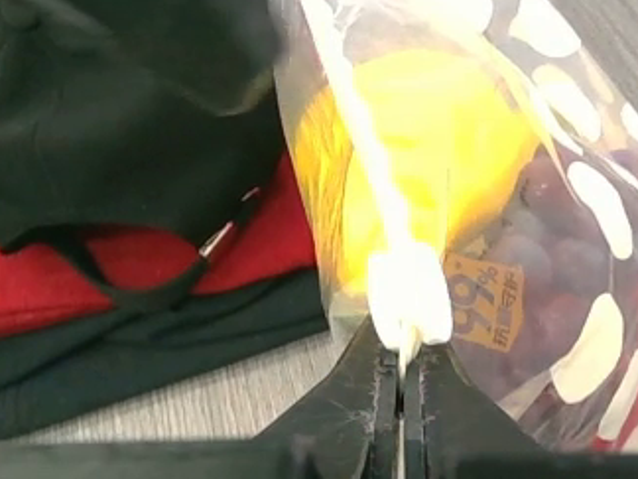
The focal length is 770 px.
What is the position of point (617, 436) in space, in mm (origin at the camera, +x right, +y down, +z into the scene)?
(88, 58, 217)

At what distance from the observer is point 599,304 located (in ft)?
0.618

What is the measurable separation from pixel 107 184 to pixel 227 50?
0.249 m

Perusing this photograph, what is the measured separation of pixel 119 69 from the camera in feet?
1.026

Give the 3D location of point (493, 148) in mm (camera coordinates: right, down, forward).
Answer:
(42, -22, 184)

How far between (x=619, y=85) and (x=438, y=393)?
0.379 meters

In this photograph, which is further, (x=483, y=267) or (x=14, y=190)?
(x=14, y=190)

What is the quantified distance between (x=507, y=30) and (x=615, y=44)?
0.217 m

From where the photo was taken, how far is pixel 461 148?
0.179m

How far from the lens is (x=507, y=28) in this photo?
0.882 feet

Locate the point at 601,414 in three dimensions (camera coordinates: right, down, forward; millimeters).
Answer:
(76, 47, 200)

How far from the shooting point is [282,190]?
0.372m

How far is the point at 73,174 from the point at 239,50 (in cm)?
24.9

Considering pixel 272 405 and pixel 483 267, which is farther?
pixel 272 405

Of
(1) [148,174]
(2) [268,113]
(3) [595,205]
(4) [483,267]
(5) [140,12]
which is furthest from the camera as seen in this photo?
(2) [268,113]

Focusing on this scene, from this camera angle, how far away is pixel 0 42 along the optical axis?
32.5 centimetres

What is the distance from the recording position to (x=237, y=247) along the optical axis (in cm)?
36.4

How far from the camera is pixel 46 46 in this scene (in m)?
0.320

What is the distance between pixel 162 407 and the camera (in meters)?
0.358

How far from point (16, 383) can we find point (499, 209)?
0.266 metres

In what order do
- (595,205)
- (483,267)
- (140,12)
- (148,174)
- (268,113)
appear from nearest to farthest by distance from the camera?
(140,12) → (483,267) → (595,205) → (148,174) → (268,113)

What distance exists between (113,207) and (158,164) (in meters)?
0.026

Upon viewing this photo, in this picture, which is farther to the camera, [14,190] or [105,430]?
[105,430]
